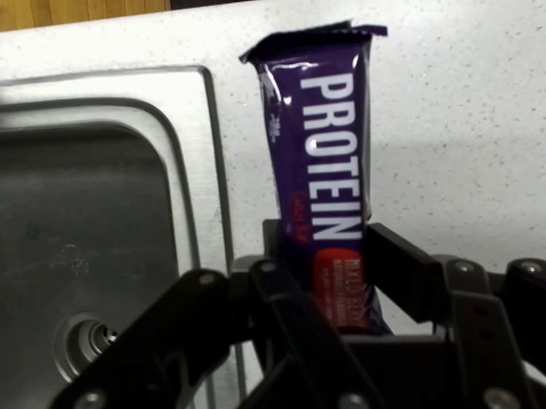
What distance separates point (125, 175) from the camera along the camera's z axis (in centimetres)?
47.4

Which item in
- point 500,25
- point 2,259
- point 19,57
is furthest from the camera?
point 2,259

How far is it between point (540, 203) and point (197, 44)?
0.919 feet

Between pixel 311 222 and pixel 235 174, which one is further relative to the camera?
pixel 235 174

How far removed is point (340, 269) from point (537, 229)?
240mm

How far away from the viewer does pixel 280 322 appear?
0.093 meters

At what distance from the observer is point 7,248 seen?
1.685 ft

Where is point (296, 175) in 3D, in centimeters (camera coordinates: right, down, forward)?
(0.8, -1.0, 14.1)

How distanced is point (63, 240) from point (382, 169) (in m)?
0.396

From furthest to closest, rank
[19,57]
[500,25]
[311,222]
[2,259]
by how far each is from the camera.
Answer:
[2,259] → [19,57] → [500,25] → [311,222]

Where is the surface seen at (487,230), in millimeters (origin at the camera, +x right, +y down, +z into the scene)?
(159, 20, 320)

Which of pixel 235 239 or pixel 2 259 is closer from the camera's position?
pixel 235 239

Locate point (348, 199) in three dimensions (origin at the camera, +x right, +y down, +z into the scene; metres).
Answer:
(0.025, -0.002, 0.141)

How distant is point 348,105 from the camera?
0.132 m

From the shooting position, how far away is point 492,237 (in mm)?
321

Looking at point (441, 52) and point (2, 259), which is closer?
point (441, 52)

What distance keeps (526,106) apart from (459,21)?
0.076m

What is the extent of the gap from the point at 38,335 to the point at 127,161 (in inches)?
10.74

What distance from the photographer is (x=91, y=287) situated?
0.511m

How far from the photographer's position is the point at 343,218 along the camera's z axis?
143 millimetres

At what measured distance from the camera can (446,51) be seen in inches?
11.80

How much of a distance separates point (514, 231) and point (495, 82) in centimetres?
11.0

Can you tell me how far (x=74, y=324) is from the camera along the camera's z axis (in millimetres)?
527
